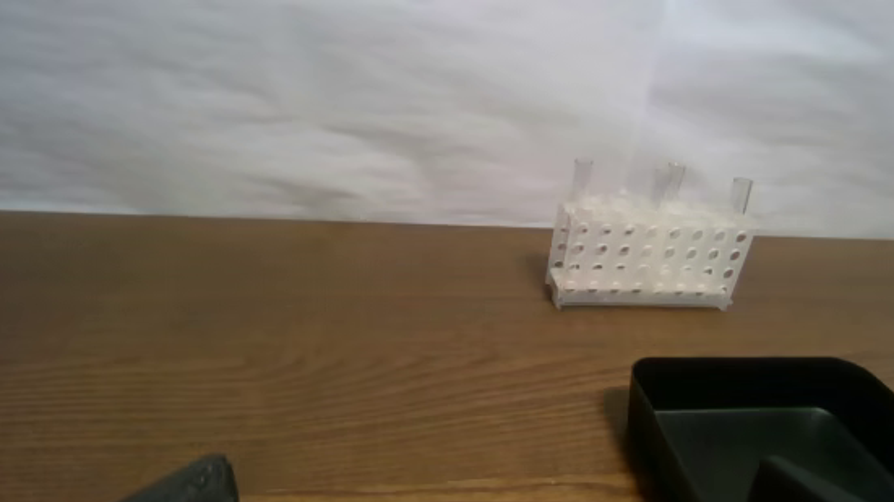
(1) To move the black tray at (x=724, y=411) farther from the frame's centre, would a right or left pan of the camera help?
[A] right
[B] left
Solution: B
(2) If the photo were rotated a quarter turn clockwise, would the white perforated rack at (x=646, y=251) end up nearer the bottom or top?
[A] top
[B] bottom
Solution: B
